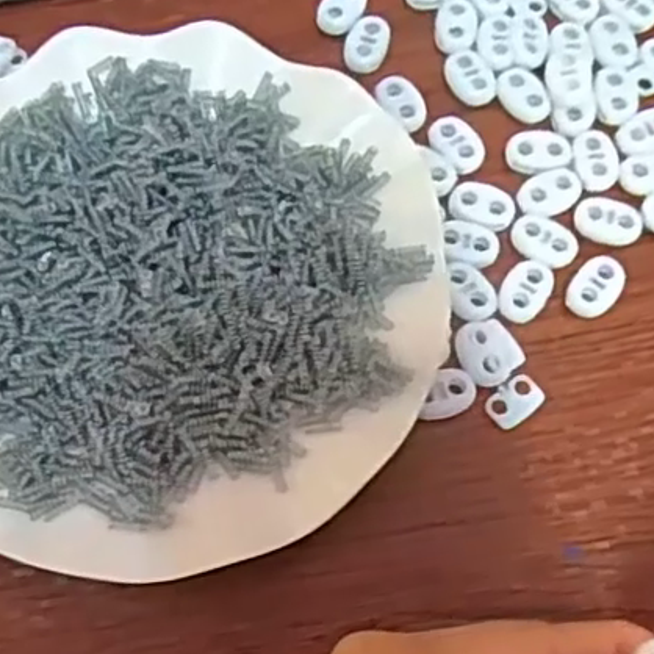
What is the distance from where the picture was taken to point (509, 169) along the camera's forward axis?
12.88 inches

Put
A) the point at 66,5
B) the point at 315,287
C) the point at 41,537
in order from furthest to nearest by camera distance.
the point at 66,5 > the point at 315,287 > the point at 41,537

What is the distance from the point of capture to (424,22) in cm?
35.2

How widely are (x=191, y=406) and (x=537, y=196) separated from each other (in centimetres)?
14.0

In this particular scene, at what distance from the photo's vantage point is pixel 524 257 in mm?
315

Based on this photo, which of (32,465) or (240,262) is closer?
(32,465)

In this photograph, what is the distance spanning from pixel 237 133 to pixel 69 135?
5.7 centimetres

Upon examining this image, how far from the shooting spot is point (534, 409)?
0.296 metres

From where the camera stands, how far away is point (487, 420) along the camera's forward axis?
11.60 inches

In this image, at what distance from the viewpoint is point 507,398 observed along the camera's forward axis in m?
0.296

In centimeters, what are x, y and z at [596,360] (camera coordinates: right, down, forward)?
(8.9, 1.2, 30.5)

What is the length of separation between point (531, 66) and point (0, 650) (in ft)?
0.886

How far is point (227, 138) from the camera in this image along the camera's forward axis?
31.0 cm

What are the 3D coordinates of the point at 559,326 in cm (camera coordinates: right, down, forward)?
(7.7, 0.0, 30.9)

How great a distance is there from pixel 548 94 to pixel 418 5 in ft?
0.200

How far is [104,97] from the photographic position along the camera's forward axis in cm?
31.6

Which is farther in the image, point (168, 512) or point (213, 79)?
point (213, 79)

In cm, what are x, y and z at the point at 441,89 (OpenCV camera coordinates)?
(4.1, -8.5, 34.1)

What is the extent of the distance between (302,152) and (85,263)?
0.267 ft

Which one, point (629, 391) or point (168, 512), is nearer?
point (168, 512)

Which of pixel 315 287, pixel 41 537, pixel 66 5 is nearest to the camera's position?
pixel 41 537

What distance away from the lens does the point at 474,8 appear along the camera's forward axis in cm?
35.3

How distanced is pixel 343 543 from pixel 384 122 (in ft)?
0.463
